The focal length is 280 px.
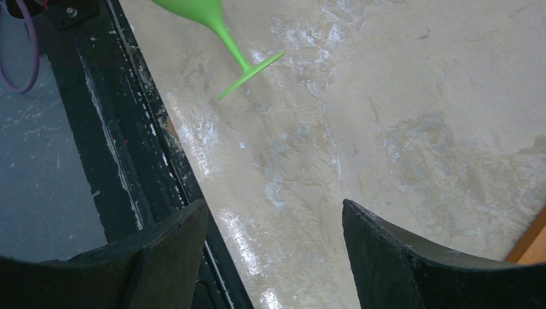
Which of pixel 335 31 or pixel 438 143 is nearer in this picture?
pixel 438 143

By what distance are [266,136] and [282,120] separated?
2.8 cm

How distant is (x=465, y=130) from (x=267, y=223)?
0.25 meters

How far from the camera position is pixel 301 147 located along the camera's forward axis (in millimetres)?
340

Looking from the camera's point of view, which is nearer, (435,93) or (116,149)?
(435,93)

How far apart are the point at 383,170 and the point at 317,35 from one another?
0.621 feet

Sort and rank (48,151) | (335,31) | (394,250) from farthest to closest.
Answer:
(48,151) > (335,31) > (394,250)

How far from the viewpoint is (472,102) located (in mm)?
320

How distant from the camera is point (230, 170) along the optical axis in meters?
0.35

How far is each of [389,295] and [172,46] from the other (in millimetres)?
403

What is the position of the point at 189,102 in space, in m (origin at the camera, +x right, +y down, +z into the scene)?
(-0.117, -0.074, 0.369)

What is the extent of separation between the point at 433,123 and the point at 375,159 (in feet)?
0.26

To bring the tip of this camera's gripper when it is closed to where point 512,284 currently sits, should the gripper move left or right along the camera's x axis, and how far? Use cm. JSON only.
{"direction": "right", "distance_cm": 4.0}

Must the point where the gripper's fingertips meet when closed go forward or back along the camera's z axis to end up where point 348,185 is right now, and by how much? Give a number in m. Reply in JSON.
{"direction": "forward", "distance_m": 0.177}

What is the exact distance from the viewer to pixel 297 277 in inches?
12.54

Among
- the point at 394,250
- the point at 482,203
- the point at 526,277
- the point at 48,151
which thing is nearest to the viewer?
the point at 526,277

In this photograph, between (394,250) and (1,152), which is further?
(1,152)

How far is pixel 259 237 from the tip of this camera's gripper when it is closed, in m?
0.20

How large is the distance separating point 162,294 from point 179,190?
282mm

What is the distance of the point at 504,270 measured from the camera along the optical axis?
0.141 feet

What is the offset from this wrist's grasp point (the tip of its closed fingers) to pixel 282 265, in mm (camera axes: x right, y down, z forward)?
(7, 98, 174)

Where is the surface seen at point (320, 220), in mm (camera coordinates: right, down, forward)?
(49, 72, 324)

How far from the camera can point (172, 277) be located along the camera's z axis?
97 mm

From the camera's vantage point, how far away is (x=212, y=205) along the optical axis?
0.34 meters

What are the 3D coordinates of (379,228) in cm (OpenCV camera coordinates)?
(3.6, 2.5, 10.0)

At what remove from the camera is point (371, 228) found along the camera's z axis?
0.339ft

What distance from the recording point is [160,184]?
0.36 m
